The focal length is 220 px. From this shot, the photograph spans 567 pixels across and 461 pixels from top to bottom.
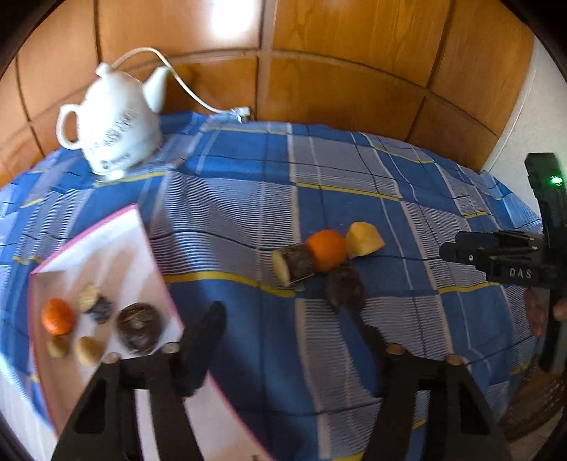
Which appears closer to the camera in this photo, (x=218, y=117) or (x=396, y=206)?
(x=396, y=206)

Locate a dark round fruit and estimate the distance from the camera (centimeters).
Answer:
[344,286], 17.4 centimeters

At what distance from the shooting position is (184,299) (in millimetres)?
177

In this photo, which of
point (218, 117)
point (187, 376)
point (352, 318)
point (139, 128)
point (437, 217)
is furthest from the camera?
point (218, 117)

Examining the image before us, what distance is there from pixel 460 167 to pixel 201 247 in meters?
0.707

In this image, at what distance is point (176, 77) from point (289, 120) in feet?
0.872

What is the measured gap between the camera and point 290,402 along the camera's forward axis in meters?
0.125

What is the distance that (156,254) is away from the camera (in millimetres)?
200

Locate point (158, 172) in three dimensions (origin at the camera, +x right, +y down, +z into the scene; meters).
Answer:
(-0.178, -0.108, 0.265)

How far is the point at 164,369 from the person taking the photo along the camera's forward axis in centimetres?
6.1

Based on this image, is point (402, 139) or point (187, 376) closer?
point (187, 376)

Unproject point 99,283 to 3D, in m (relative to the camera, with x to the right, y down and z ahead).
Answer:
(-0.197, 0.040, 0.171)

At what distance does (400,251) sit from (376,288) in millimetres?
70

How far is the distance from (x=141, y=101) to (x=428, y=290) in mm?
479

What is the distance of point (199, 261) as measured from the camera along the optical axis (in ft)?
0.598

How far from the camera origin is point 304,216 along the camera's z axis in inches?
10.14

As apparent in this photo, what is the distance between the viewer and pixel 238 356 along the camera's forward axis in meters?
0.144

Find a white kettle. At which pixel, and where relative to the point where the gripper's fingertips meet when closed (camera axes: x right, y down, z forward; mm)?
[113,124], offset (-246, -214, 77)

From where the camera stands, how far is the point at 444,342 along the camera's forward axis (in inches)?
6.90
